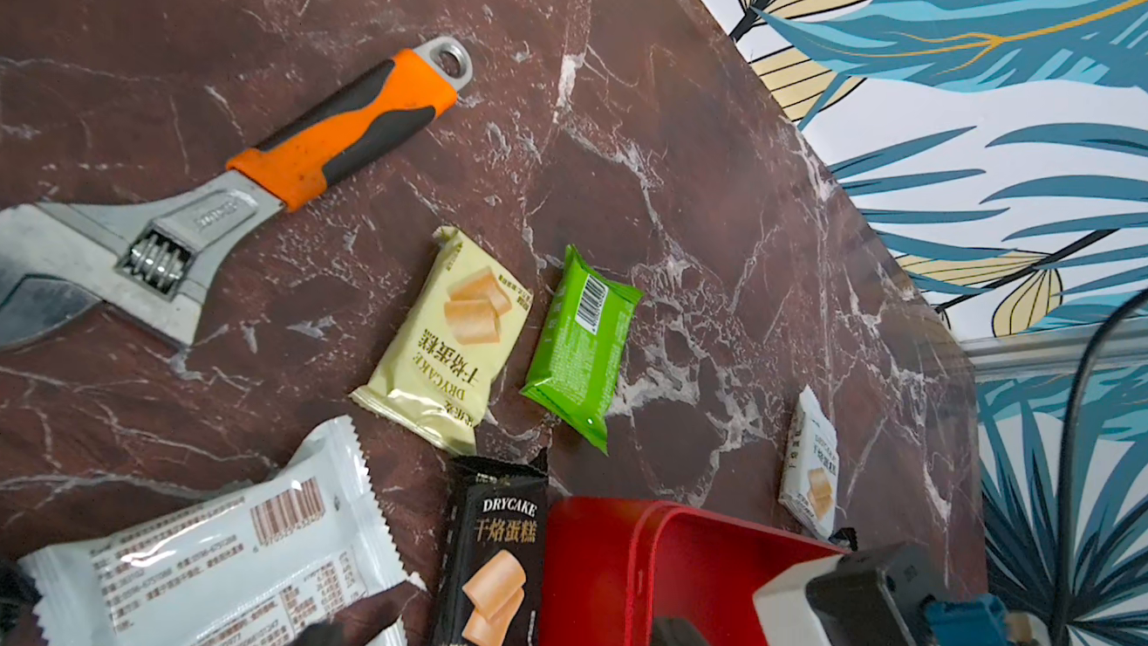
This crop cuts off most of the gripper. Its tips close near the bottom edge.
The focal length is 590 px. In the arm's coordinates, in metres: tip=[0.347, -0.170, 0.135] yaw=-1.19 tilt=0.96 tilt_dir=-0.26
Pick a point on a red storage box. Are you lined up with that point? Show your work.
Red storage box: at (645, 560)
Where the gripper would land, going straight down: (265, 567)
Error right in the image ≈ 0.121 m
Error up in the image ≈ -0.004 m
Image right, in the arm's axes = (cos(yaw), sin(yaw)) = (cos(-1.19), sin(-1.19)) = (0.372, -0.928)
Image up, in the arm's axes = (-sin(yaw), cos(yaw)) = (0.928, 0.372)
Move = error right · image right + error up · image up = 0.121 · (0.372, -0.928) + (-0.004) · (0.928, 0.372) = (0.041, -0.114) m
Target = tip + move = (0.347, -0.170) + (0.041, -0.114) = (0.388, -0.284) m
Length of the move = √(0.041² + (-0.114)²) = 0.121 m
Lined up (within 0.02 m)? 0.121 ≥ 0.02, so no
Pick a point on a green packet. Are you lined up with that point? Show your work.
Green packet: at (575, 363)
Where the gripper would land, going straight down: (265, 567)
Error right in the image ≈ 0.131 m
Error up in the image ≈ 0.069 m
Image right, in the arm's axes = (cos(yaw), sin(yaw)) = (cos(-1.19), sin(-1.19)) = (0.372, -0.928)
Image up, in the arm's axes = (-sin(yaw), cos(yaw)) = (0.928, 0.372)
Move = error right · image right + error up · image up = 0.131 · (0.372, -0.928) + 0.069 · (0.928, 0.372) = (0.113, -0.096) m
Target = tip + move = (0.347, -0.170) + (0.113, -0.096) = (0.460, -0.266) m
Length of the move = √(0.113² + (-0.096)²) = 0.148 m
Lined up (within 0.02 m)? 0.148 ≥ 0.02, so no
